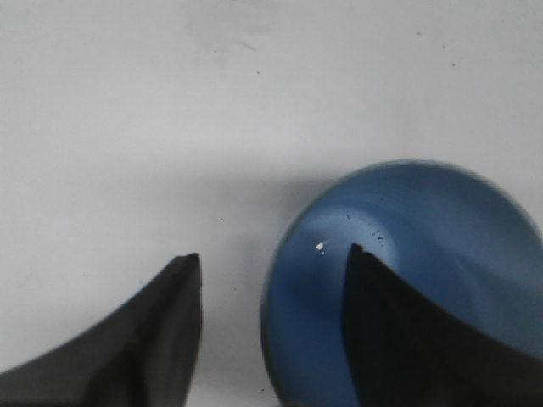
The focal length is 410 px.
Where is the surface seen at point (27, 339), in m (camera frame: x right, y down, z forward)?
(-0.099, 0.062, 0.169)

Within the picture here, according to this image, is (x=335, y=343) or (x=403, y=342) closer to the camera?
(x=403, y=342)

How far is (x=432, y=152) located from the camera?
18.7cm

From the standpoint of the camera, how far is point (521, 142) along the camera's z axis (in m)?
0.192

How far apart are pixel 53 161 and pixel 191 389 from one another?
0.110m

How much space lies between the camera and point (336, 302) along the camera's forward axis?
0.592 feet

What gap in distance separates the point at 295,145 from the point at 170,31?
7.3 cm

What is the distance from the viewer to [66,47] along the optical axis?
0.176 m

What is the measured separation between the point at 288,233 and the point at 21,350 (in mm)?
118

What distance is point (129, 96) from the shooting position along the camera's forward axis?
17.7cm

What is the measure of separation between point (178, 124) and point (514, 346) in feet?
0.568

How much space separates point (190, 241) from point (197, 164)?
0.033 meters

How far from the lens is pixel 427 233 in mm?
183

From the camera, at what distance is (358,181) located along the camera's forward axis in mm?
182

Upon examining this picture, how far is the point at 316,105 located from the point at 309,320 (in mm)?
94

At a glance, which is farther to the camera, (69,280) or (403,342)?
(69,280)

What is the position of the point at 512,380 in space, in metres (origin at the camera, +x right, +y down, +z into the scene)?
(0.036, 0.029, 0.063)

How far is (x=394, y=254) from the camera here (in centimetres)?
18.3

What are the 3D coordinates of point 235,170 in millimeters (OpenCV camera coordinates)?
(-16, -6, 180)

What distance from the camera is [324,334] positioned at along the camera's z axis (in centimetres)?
17.9

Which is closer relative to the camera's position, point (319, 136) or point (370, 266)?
point (370, 266)

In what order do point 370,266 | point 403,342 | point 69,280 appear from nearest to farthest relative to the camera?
point 403,342 → point 370,266 → point 69,280

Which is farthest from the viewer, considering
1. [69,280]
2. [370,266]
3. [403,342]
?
[69,280]
